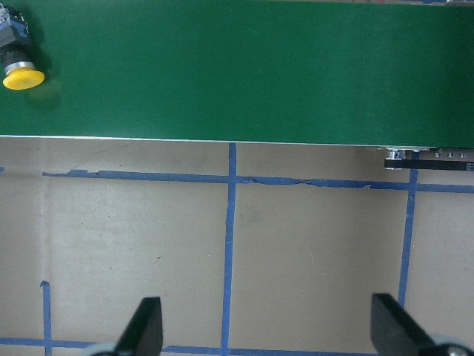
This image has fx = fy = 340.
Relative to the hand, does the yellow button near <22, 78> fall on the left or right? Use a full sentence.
Relative to the end effector, the yellow button near <22, 78> falls on the left.
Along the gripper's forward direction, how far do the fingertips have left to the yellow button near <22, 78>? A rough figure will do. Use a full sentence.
Looking down the gripper's axis, the fingertips are behind the yellow button near <22, 78> by 0.20 meters.
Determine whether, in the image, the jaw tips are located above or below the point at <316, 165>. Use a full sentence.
The jaw tips appear below the point at <316, 165> in the image.
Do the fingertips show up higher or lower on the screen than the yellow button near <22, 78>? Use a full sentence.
The fingertips are lower in the photo.
